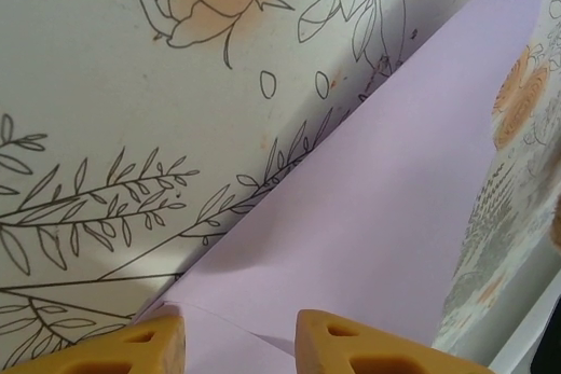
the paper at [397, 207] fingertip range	70 mm
